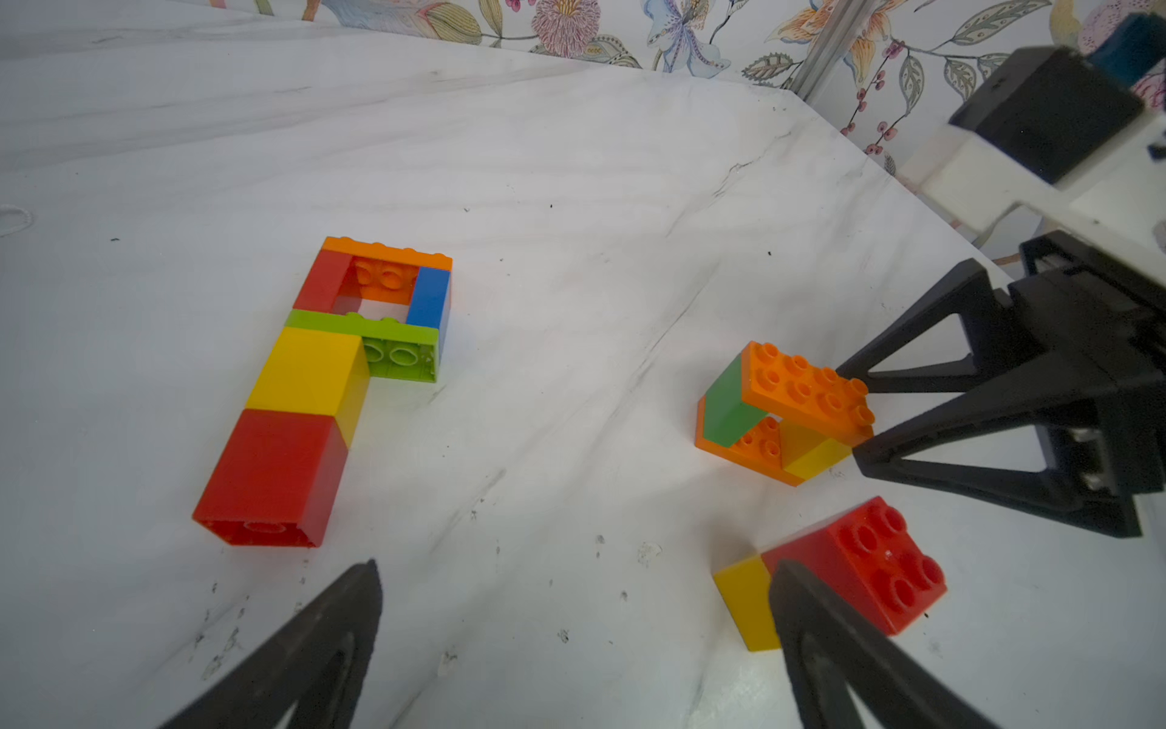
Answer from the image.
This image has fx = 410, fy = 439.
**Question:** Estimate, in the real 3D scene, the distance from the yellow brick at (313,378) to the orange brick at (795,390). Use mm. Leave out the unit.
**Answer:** 208

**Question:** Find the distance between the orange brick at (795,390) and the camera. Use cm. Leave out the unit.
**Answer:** 18.7

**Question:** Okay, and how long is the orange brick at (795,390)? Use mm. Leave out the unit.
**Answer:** 65

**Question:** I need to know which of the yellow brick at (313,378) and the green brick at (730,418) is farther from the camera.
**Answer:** green brick

